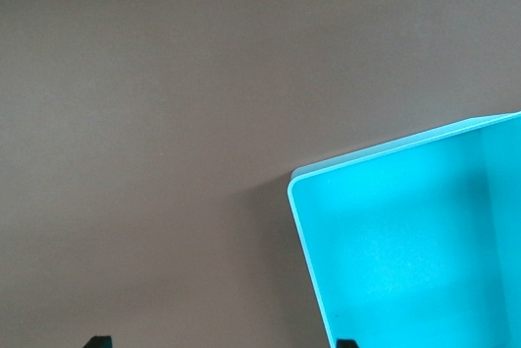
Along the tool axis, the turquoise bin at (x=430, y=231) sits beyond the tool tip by 29 centimetres.
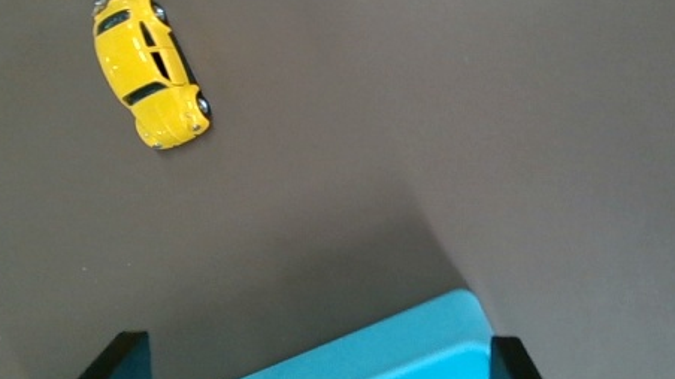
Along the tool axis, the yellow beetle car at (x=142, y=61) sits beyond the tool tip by 21 centimetres.
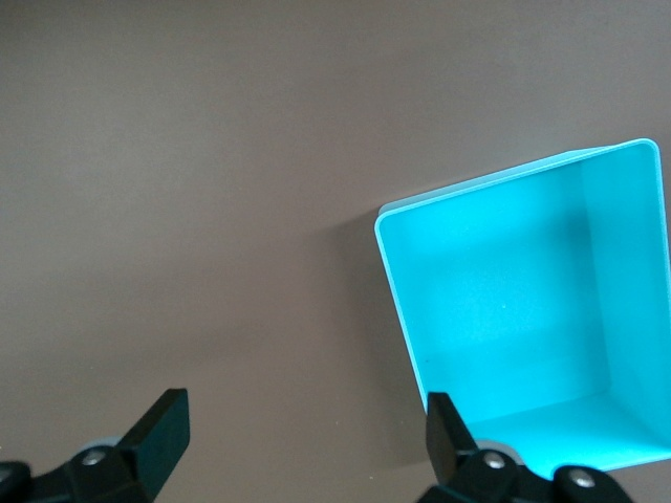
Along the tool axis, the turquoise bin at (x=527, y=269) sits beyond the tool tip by 30 centimetres.
